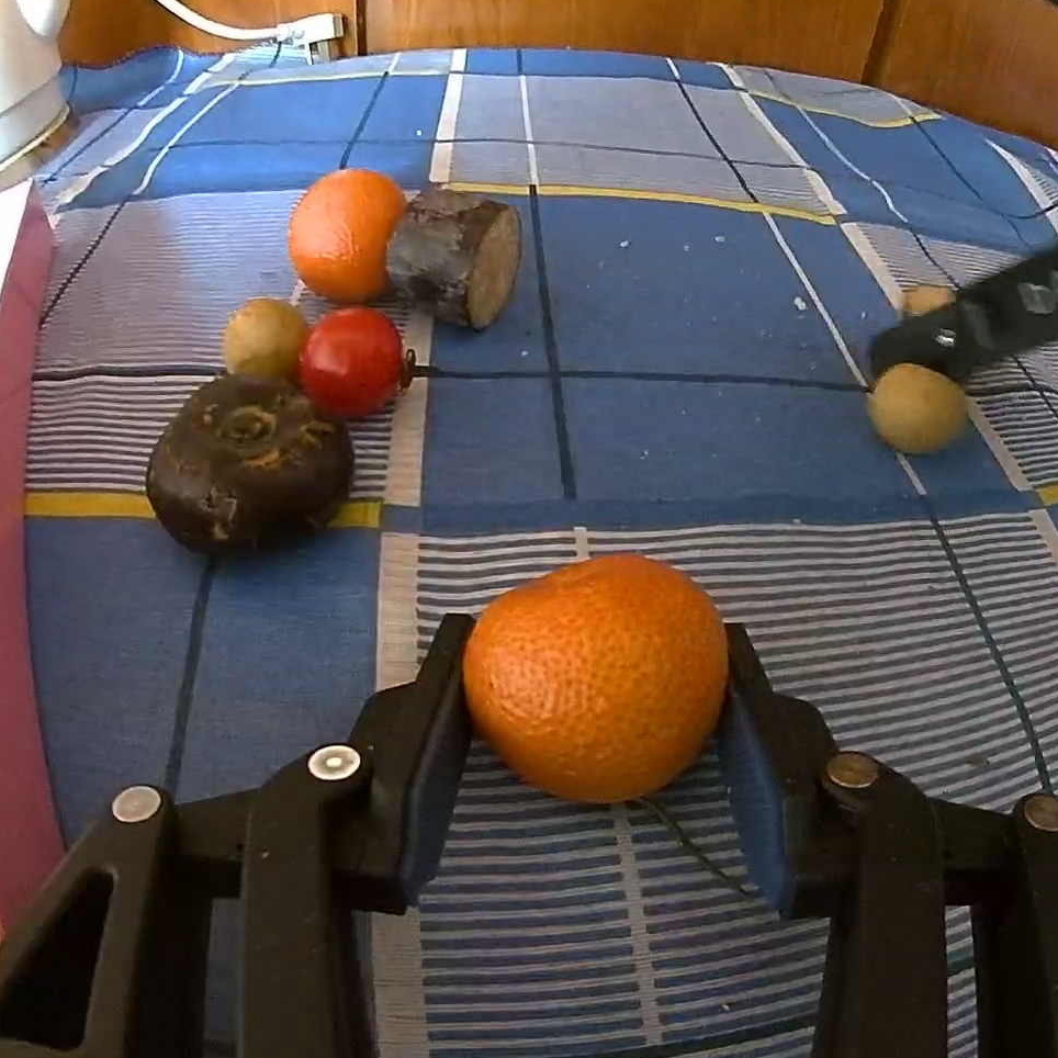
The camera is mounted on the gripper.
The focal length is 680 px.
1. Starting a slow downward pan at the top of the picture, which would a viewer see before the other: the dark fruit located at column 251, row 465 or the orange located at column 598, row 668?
the dark fruit
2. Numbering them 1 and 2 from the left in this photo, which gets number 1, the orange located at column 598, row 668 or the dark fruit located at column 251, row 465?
the dark fruit
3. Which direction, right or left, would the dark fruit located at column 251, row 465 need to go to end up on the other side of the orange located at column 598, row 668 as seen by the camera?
right
